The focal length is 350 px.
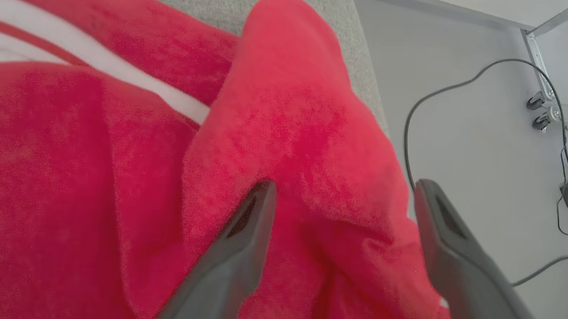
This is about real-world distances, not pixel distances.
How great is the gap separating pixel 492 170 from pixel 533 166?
150 millimetres

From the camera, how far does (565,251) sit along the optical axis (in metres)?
0.752

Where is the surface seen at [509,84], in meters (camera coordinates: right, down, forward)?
(0.599, -0.196, 0.836)

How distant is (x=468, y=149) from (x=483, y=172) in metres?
0.062

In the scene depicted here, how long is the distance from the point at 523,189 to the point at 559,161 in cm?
19.1

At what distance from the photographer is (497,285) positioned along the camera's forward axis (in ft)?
0.217

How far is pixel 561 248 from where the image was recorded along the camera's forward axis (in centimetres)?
75.0

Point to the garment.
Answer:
(27, 215)

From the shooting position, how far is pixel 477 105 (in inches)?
30.40

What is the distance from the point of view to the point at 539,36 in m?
0.908

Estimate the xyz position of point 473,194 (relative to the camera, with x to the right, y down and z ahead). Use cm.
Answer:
(40.4, 7.6, 70.0)

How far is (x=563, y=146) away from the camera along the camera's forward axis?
845 millimetres

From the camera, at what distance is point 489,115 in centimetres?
77.9

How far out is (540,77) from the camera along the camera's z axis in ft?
2.872
